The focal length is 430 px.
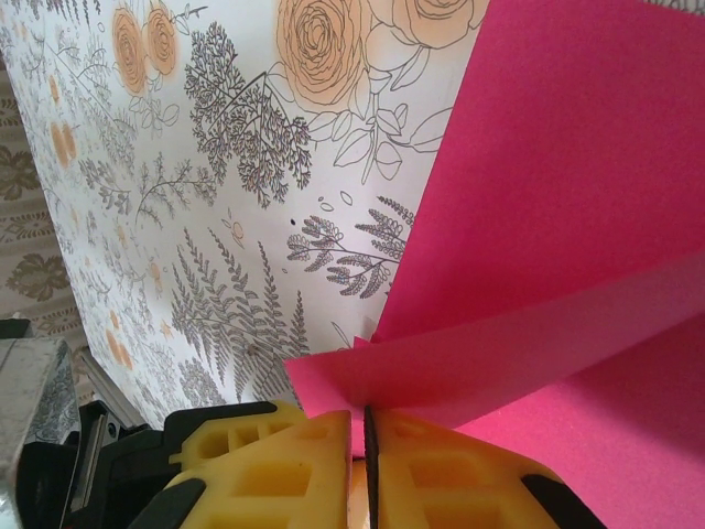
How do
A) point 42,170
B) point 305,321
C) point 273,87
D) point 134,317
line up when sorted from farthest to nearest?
point 42,170, point 134,317, point 305,321, point 273,87

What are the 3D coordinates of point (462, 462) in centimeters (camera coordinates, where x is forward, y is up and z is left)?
(7.0, -3.2, -1.7)

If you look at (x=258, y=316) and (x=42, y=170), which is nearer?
(x=258, y=316)

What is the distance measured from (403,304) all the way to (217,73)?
0.372ft

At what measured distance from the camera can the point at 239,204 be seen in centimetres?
17.7

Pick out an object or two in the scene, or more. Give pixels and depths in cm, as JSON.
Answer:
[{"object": "paper", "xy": [551, 220], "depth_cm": 8.8}]

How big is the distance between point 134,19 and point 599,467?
248 millimetres

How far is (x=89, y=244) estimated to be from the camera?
39.4 centimetres

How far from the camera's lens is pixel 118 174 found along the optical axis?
0.919 feet

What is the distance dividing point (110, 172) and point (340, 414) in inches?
10.99

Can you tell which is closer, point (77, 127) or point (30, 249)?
point (77, 127)

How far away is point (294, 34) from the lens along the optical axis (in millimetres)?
127

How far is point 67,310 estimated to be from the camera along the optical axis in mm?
615

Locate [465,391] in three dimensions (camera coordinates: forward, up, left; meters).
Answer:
(0.090, -0.027, -0.023)

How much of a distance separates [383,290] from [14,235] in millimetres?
625

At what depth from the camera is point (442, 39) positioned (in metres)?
0.094

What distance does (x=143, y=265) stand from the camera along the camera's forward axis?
29.3cm

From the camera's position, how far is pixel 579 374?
0.091 m
